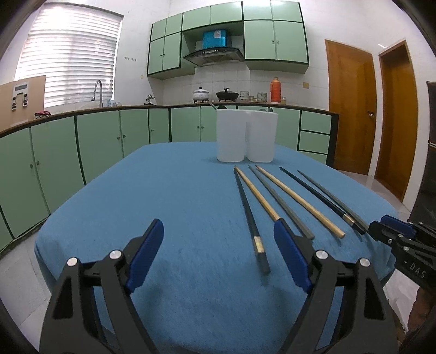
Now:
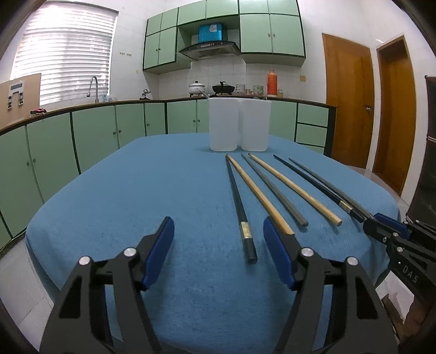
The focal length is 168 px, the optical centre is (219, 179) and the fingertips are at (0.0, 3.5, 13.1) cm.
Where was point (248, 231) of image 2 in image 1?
[260, 246]
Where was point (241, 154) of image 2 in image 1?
[248, 166]
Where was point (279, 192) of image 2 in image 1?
[287, 207]
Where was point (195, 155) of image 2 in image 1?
[202, 166]
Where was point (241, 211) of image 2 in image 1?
[253, 225]
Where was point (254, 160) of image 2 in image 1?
[262, 173]
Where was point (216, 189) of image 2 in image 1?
[227, 203]
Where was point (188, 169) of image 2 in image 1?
[197, 181]
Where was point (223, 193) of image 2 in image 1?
[233, 206]
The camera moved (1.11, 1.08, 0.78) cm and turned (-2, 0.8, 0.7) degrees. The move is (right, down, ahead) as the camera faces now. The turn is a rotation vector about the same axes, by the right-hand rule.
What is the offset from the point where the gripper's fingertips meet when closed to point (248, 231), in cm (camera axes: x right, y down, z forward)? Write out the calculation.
Match in image 1: (260, 246)
Lens distortion: too large to triangulate
Depth ≈ 12.7 cm
Right of the camera ≈ 2.3 cm
Down from the camera ≈ 4.2 cm
From the fingertips = (right, down, depth) − fingertips = (2.3, 4.2, 12.7) − (0.0, 3.5, 13.1) = (2.3, 0.7, -0.4) cm
Between the fingers? maybe
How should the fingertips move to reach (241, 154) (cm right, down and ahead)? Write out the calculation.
Match in image 1: (248, 166)
Lens distortion: small
With the camera's turn undone = (248, 166) rotated by (2, -0.8, -0.7) degrees = (245, 160)
Disparity in y = 160 − 154 = 6 px, too small to triangulate
Depth ≈ 34.7 cm
Right of the camera = (x − centre x) × depth ÷ focal length = (241 − 219) × 34.7 ÷ 168 = 4.5 cm
Down from the camera = (y − centre y) × depth ÷ focal length = (154 − 179) × 34.7 ÷ 168 = -5.2 cm
From the fingertips = (right, down, depth) − fingertips = (4.5, -5.2, 34.7) − (0.0, 3.5, 13.1) = (4.5, -8.7, 21.6) cm
Between the fingers? no
